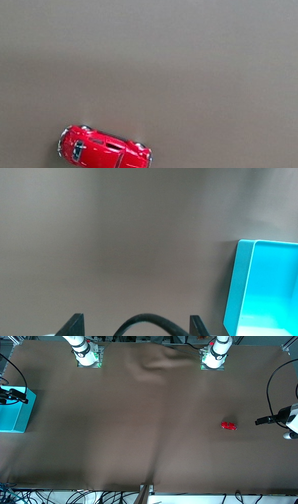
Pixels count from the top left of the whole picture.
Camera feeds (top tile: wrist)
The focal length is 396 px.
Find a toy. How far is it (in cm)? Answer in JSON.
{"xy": [104, 152], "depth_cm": 45.4}
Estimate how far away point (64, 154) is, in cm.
46.6
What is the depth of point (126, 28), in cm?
45.4
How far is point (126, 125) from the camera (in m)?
0.481
